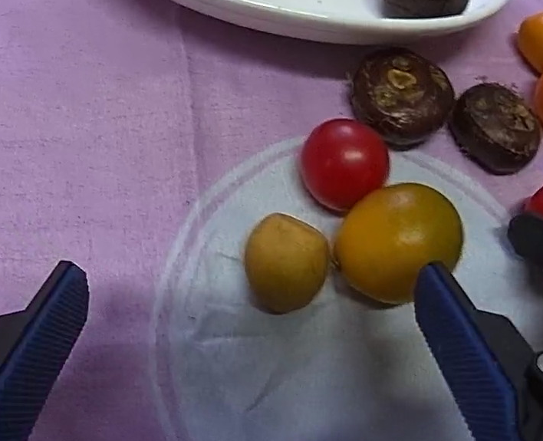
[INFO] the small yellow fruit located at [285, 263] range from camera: 5.3 inches
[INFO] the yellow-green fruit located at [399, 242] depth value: 5.1 inches
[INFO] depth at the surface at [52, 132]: 6.2 inches
